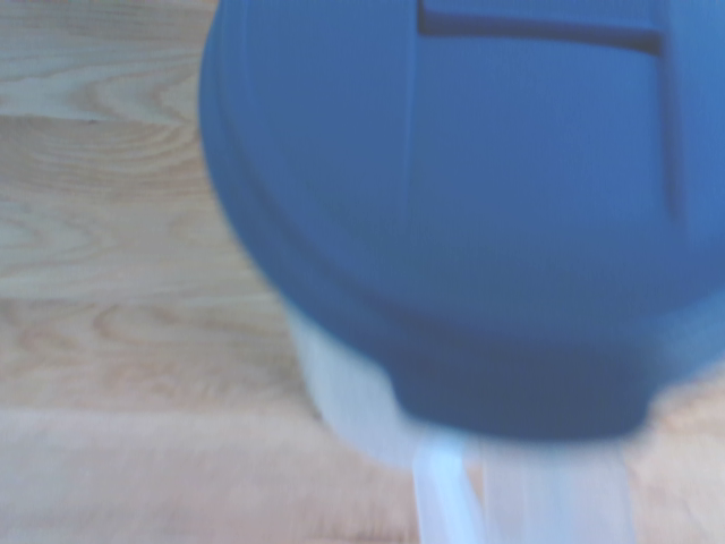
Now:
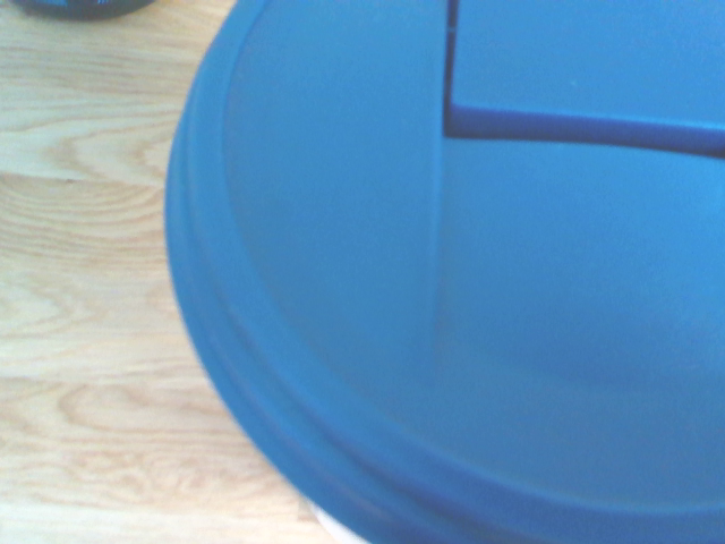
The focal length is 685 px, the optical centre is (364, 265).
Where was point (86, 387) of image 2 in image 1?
[118, 306]
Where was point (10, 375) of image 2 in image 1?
[48, 298]
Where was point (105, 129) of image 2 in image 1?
[123, 74]
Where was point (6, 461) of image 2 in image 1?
[48, 373]
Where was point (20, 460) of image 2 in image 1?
[62, 372]
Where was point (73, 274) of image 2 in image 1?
[100, 207]
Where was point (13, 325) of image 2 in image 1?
[47, 254]
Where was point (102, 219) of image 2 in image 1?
[124, 156]
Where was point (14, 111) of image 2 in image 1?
[36, 59]
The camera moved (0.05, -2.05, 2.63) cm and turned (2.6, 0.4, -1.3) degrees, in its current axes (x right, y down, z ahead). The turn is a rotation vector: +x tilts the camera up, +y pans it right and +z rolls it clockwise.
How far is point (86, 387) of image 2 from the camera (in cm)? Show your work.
Match in image 1: (118, 306)
Lens distortion: small
With the camera's turn undone = (118, 306) rotated by (-2.6, -0.4, 1.3) degrees = (110, 332)
Parallax in y = 332 - 387 = -55 px
Pixels from centre = 332 - 265 = 67 px
Depth = (focal length * move down - pixels from centre * move ahead) / parallax = (685 * (-2.05) - 67 * 2.63) / (-55) = (-1404.25 - 176.21) / (-55) = -1580.46 / (-55) = 28.7 cm
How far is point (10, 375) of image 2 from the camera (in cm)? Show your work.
Match in image 1: (48, 298)
Lens distortion: small
With the camera's turn undone = (48, 298) rotated by (-2.6, -0.4, 1.3) degrees = (40, 322)
Parallax in y = 322 - 375 = -53 px
Pixels from centre = 322 - 265 = 57 px
Depth = (focal length * move down - pixels from centre * move ahead) / parallax = (685 * (-2.05) - 57 * 2.63) / (-53) = (-1404.25 - 149.91) / (-53) = -1554.16 / (-53) = 29.3 cm
